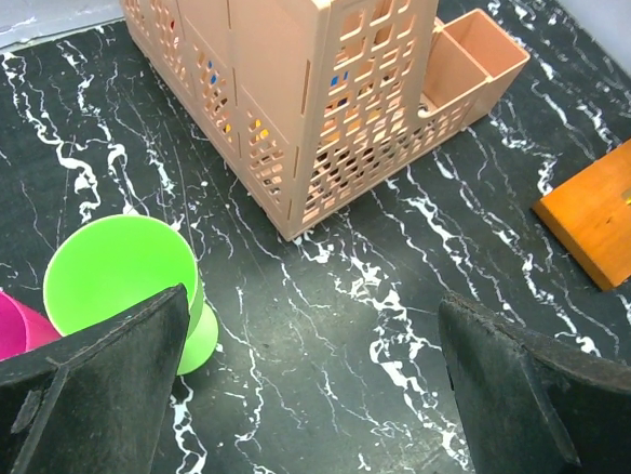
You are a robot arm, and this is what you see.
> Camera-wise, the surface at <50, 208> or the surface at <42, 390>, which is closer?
The surface at <42, 390>
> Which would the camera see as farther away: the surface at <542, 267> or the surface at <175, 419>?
The surface at <542, 267>
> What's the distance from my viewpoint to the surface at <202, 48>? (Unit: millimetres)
Approximately 334 mm
